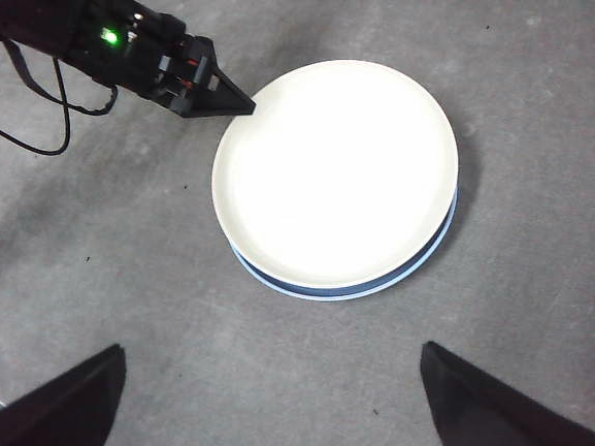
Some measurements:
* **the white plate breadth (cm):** 20.5
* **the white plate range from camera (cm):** 40.7
